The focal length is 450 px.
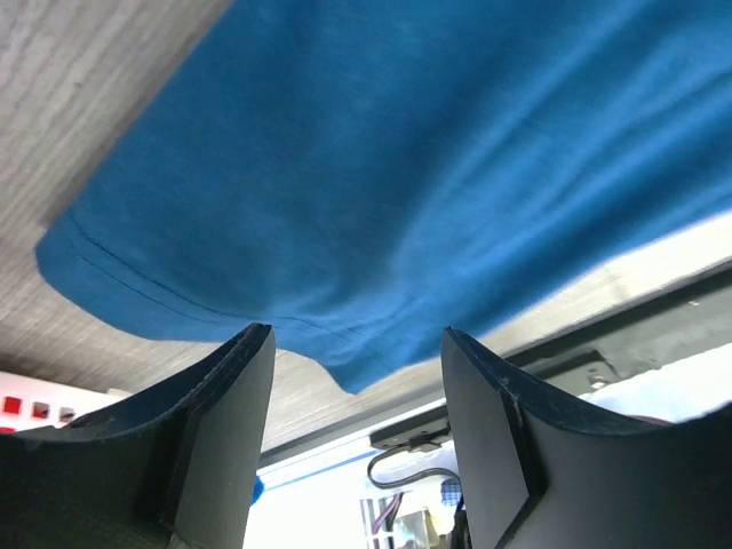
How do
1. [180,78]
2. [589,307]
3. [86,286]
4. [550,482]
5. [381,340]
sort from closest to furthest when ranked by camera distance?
[550,482] < [180,78] < [86,286] < [381,340] < [589,307]

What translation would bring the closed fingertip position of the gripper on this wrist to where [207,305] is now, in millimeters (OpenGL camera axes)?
(-53, 8, -9)

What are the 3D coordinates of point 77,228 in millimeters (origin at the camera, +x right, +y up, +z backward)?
(-85, 14, -130)

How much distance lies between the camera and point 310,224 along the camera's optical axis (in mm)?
142

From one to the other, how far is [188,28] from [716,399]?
555 mm

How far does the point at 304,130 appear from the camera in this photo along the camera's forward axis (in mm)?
117

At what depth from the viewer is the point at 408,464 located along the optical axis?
1.308 ft

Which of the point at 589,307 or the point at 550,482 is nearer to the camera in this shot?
the point at 550,482

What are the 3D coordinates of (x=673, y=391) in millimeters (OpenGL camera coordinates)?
(288, -108, -418)

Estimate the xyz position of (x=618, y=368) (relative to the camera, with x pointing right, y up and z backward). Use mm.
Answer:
(193, -71, -342)

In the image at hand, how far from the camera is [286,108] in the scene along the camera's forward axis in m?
0.111

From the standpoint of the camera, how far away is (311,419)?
33.3 centimetres

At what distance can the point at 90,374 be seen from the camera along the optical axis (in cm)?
22.1

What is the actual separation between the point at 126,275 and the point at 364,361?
12.0 centimetres

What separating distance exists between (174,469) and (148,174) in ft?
0.274

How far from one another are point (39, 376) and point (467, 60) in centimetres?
23.4

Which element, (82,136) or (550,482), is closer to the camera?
(550,482)

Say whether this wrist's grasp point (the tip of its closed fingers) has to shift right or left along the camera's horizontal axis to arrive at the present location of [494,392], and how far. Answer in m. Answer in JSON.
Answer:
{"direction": "right", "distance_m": 0.028}

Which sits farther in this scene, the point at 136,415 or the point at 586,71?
the point at 586,71

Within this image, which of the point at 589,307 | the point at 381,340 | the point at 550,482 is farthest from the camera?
the point at 589,307

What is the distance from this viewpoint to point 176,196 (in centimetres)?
12.7

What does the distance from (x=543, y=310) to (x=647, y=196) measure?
101 millimetres

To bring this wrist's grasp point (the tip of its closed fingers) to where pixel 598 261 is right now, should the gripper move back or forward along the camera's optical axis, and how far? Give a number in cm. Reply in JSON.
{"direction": "forward", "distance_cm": 2.6}

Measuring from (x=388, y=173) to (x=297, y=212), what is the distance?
0.030m

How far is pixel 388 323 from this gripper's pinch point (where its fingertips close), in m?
0.056

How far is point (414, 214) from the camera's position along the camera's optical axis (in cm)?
14.2

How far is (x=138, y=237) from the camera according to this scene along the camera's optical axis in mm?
134
